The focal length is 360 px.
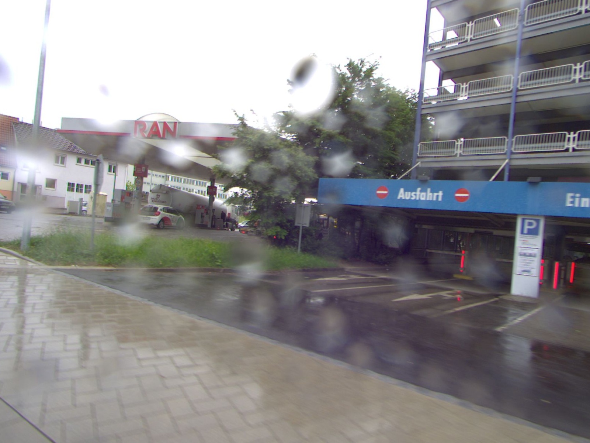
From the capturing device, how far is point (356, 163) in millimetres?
19091

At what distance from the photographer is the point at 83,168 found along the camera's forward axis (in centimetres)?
4607

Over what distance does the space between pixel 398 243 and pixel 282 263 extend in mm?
16070

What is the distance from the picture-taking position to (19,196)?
4166 cm

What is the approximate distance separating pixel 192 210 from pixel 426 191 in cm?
2540

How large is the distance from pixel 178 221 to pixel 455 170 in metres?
18.1

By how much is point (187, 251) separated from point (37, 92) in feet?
16.7

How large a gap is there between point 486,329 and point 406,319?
47.0 feet

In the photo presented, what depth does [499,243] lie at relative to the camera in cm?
3518

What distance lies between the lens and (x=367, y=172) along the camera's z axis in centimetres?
1780

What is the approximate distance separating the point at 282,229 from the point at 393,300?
7.05m

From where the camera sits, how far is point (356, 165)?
1661 cm

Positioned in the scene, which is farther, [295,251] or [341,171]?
[341,171]

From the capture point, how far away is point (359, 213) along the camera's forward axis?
59.0 feet

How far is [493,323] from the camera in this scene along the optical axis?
742cm

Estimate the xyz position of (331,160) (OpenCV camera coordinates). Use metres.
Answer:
(1.77, -2.84, 17.64)

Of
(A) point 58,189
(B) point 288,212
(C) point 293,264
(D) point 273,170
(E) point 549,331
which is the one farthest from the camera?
(A) point 58,189

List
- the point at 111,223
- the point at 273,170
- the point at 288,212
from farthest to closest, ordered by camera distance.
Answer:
the point at 111,223, the point at 288,212, the point at 273,170

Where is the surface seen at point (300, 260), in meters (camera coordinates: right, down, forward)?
(0.21, 1.35, 13.14)

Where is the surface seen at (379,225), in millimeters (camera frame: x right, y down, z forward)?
(5715, 288, 24506)

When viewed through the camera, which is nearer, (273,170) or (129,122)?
(273,170)

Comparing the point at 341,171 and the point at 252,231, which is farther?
the point at 252,231

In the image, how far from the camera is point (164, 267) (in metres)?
9.18
